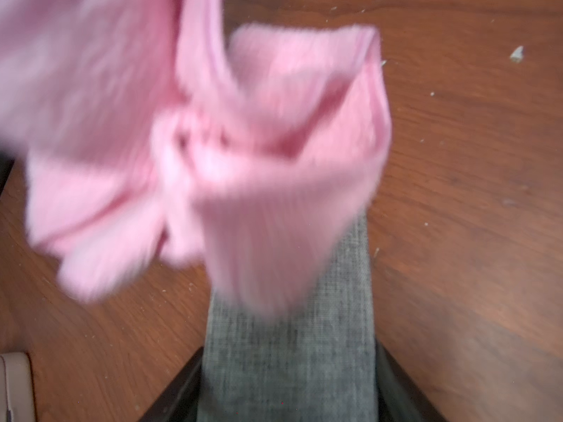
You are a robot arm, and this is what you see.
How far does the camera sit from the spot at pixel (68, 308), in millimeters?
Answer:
Depth: 199 mm.
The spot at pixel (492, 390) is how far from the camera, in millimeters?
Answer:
Depth: 81 mm.
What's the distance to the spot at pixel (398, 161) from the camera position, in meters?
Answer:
About 0.111 m from the camera.
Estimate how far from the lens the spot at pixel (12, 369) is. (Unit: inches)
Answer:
Its depth is about 7.0 in.
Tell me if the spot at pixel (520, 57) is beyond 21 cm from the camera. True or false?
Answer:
false
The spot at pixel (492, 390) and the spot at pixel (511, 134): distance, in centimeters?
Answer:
Around 9.4 cm.
